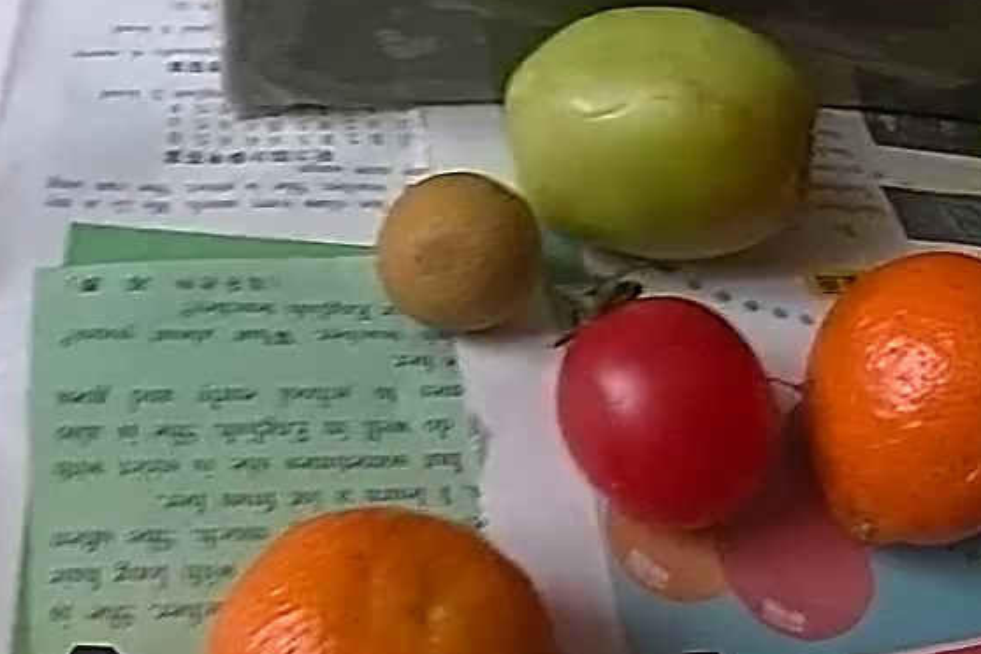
width of the red tomato seen at (668, 415) in mm? A rough figure will do. Write numbers in words. Thirty-two millimetres.
